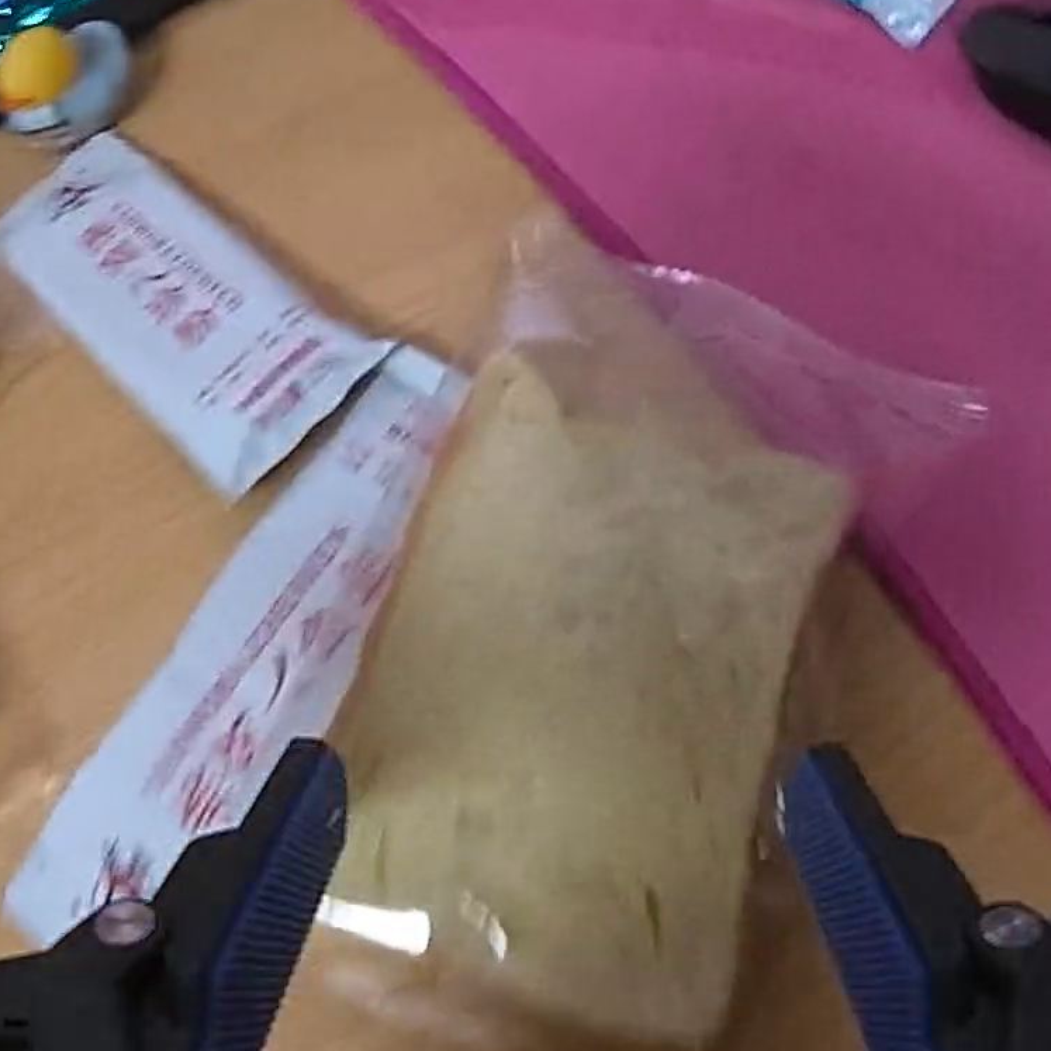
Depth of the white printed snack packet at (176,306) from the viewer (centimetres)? That's 18.6 centimetres.
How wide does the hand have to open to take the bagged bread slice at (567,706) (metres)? Around 0.067 metres, I'd say.
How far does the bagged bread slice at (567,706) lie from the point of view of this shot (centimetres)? Estimated at 13.4 centimetres.
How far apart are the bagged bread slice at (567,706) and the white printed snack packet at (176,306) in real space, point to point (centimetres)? Around 13.2 centimetres.
